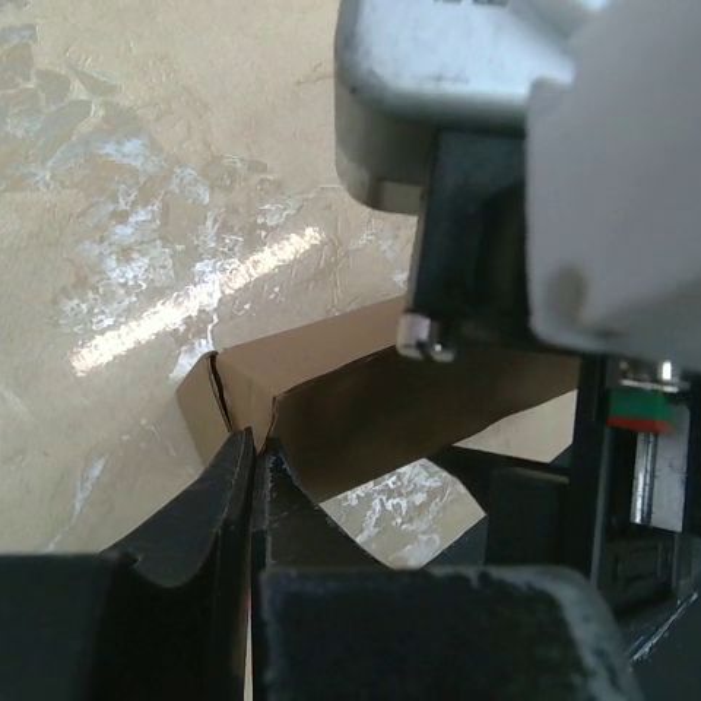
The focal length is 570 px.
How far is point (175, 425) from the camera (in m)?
0.250
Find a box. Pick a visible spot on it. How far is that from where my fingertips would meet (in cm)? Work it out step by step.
Where the fingertips would meet: pixel (256, 449), depth ≈ 14.8 cm
Box: pixel (355, 409), depth ≈ 14.5 cm
Forward = object depth − fingertip depth = 14.5 − 14.8 = -0.3 cm
Right of the fingertips ≈ 2.5 cm
Down from the fingertips ≈ -1.1 cm
Straight-line distance = √(forward² + right² + down²) = √((-0.3)² + 2.5² + (-1.1)²) = 2.7 cm
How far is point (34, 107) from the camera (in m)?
0.254
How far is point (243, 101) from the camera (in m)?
0.281
